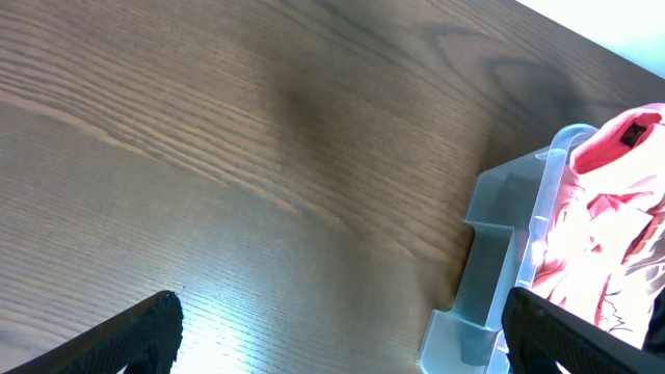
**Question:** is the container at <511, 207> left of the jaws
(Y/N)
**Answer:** N.

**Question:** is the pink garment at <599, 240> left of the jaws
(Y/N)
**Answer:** N.

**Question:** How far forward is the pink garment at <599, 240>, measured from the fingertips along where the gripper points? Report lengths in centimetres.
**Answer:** 14.1 centimetres.

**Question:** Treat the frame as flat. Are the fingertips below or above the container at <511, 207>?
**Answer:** Below.

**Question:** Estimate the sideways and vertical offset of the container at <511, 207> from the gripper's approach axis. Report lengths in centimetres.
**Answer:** Right by 16.7 centimetres; down by 8.3 centimetres.

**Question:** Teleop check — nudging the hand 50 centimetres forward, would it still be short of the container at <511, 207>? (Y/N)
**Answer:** N.

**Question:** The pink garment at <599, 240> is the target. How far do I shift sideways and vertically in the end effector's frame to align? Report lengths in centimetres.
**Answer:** Right by 20.3 centimetres; down by 7.6 centimetres.

